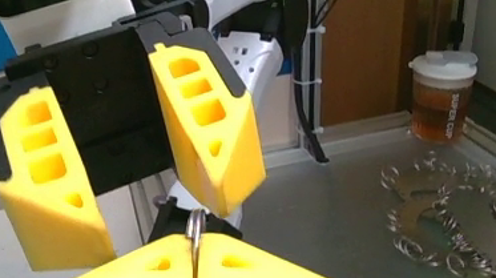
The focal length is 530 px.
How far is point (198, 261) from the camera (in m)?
0.080
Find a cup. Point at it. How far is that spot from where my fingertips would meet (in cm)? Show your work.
Where the fingertips would meet: pixel (197, 263), depth ~ 9.4 cm
Cup: pixel (443, 75), depth ~ 79.1 cm
Ahead = object depth - fingertip depth = 79.1 - 9.4 = 69.7 cm
Right of the fingertips ~ 38.6 cm
Down from the fingertips ~ -2.5 cm
Distance = sqrt(ahead**2 + right**2 + down**2) = sqrt(69.7**2 + 38.6**2 + (-2.5)**2) = 79.7 cm
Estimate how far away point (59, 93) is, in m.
0.203
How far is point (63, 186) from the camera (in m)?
0.149
